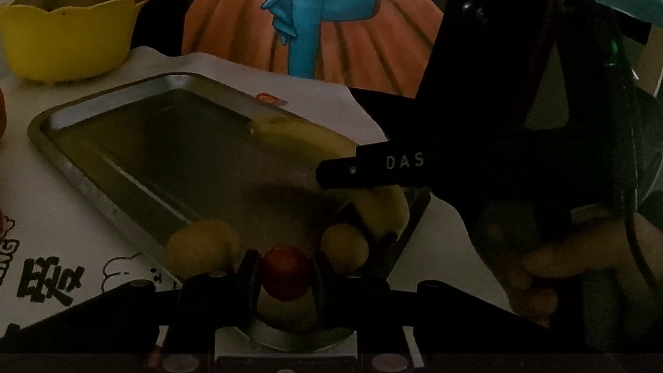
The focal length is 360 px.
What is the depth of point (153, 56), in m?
0.474
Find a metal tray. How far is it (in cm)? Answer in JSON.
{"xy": [161, 153], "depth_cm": 26.8}
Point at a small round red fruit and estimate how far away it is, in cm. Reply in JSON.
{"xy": [286, 267], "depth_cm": 14.2}
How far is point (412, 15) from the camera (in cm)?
75.2
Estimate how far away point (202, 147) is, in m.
0.286
